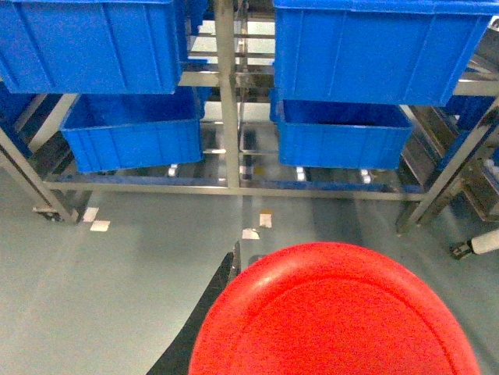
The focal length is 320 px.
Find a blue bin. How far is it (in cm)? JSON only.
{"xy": [359, 51], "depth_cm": 52.4}
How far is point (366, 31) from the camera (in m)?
0.503
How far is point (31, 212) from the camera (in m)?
1.284
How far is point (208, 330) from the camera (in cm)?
6.6
